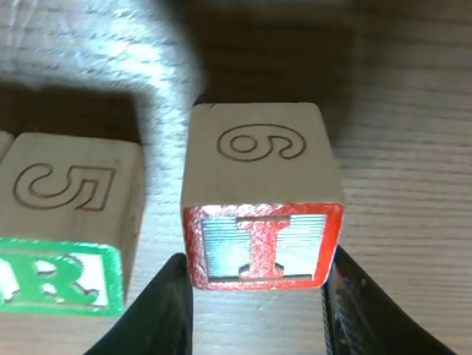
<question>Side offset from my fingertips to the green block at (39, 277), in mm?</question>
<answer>43 mm to the left, more or less.</answer>
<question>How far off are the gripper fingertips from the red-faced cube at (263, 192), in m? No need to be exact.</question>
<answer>Something like 0.03 m.</answer>
